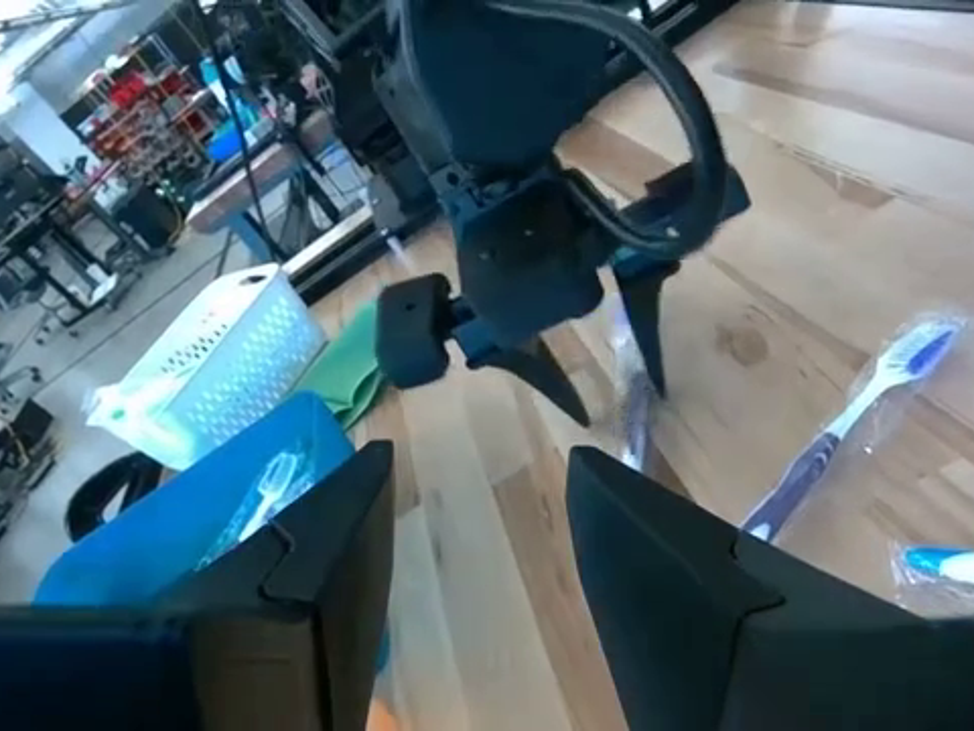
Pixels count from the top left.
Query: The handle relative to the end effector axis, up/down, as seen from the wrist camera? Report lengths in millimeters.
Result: Down by 83 mm
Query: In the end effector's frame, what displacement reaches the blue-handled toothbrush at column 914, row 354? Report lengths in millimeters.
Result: Right by 191 mm; down by 29 mm; forward by 158 mm
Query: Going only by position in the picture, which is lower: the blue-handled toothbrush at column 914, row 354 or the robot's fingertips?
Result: The robot's fingertips
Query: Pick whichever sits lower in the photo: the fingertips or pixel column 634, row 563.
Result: Pixel column 634, row 563
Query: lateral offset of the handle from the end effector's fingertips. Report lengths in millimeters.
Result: Right by 129 mm
